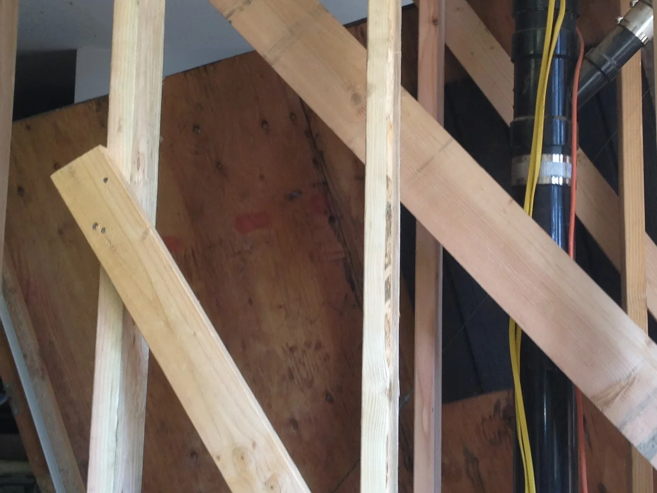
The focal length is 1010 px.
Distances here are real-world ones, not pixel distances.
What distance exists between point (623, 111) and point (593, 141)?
32 centimetres

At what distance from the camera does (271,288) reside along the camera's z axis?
8.39ft

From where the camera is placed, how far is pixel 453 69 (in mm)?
2483

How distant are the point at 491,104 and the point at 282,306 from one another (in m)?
0.72

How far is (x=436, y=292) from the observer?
2158 mm

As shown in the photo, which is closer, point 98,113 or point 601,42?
point 601,42

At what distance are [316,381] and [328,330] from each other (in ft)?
0.41

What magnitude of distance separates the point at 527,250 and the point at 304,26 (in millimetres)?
525

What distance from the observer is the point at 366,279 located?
52.4 inches

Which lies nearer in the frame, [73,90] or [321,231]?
[321,231]

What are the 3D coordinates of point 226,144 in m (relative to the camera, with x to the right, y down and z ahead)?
(-0.27, -0.27, 2.63)

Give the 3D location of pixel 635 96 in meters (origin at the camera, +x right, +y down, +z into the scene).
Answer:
(0.64, -0.31, 2.05)

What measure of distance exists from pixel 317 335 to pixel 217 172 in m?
0.50

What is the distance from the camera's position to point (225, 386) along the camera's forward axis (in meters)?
1.38

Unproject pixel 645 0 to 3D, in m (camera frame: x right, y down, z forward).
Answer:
(0.64, -0.50, 1.96)

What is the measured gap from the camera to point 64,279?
107 inches

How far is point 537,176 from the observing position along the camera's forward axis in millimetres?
1888

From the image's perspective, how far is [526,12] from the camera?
194cm

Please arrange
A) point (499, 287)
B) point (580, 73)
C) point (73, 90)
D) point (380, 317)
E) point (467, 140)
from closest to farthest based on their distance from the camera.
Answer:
1. point (380, 317)
2. point (499, 287)
3. point (580, 73)
4. point (467, 140)
5. point (73, 90)

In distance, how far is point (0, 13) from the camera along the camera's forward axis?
6.25ft

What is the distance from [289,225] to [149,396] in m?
0.56

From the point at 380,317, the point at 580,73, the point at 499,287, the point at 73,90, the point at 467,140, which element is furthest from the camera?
the point at 73,90

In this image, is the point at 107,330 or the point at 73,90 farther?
the point at 73,90
